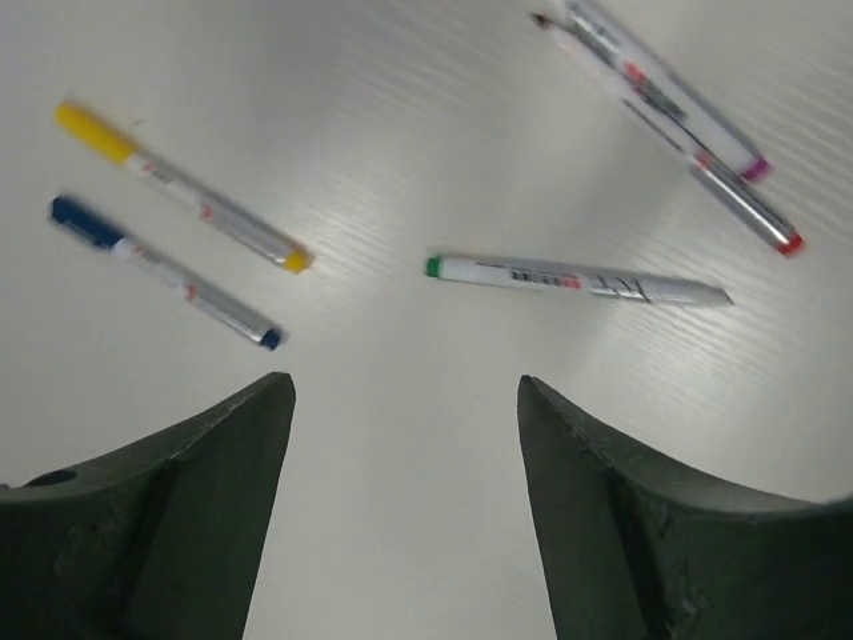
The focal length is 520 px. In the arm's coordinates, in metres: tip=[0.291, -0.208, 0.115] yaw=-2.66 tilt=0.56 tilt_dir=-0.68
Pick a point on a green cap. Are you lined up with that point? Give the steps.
Green cap: pixel (433, 266)
Where the gripper would land: (484, 288)
Gap right in the picture: about -0.023 m
Gap up in the picture: about 0.011 m
Picture right, in the arm's axes = (cos(yaw), sin(yaw)) = (cos(-2.66), sin(-2.66)) = (-0.886, -0.463)
Picture up, in the arm's axes = (-sin(yaw), cos(yaw)) = (0.463, -0.886)
Move = gap right * picture right + gap up * picture up = -0.023 * (-0.886, -0.463) + 0.011 * (0.463, -0.886) = (0.025, 0.001) m
New position = tip + move = (0.291, -0.208) + (0.025, 0.001) = (0.316, -0.207) m
Distance to move = sqrt(0.025^2 + 0.001^2) = 0.025 m
Lined up (within 0.02 m)? 0.025 >= 0.02, so no
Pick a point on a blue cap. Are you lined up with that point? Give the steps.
Blue cap: pixel (69, 214)
Where the gripper would land: (484, 288)
Gap right in the picture: about -0.218 m
Gap up in the picture: about 0.030 m
Picture right, in the arm's axes = (cos(yaw), sin(yaw)) = (cos(-2.66), sin(-2.66)) = (-0.886, -0.463)
Picture up, in the arm's axes = (-sin(yaw), cos(yaw)) = (0.463, -0.886)
Move = gap right * picture right + gap up * picture up = -0.218 * (-0.886, -0.463) + 0.030 * (0.463, -0.886) = (0.207, 0.074) m
New position = tip + move = (0.291, -0.208) + (0.207, 0.074) = (0.498, -0.134) m
Distance to move = sqrt(0.207^2 + 0.074^2) = 0.220 m
Lined up (within 0.02 m)? 0.220 >= 0.02, so no
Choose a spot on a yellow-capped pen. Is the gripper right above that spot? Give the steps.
Yellow-capped pen: pixel (77, 120)
Where the gripper would land: (484, 288)
Gap right in the picture: about -0.199 m
Gap up in the picture: about 0.076 m
Picture right, in the arm's axes = (cos(yaw), sin(yaw)) = (cos(-2.66), sin(-2.66)) = (-0.886, -0.463)
Picture up, in the arm's axes = (-sin(yaw), cos(yaw)) = (0.463, -0.886)
Move = gap right * picture right + gap up * picture up = -0.199 * (-0.886, -0.463) + 0.076 * (0.463, -0.886) = (0.212, 0.025) m
New position = tip + move = (0.291, -0.208) + (0.212, 0.025) = (0.503, -0.183) m
Distance to move = sqrt(0.212^2 + 0.025^2) = 0.213 m
Lined up (within 0.02 m)? 0.213 >= 0.02, so no
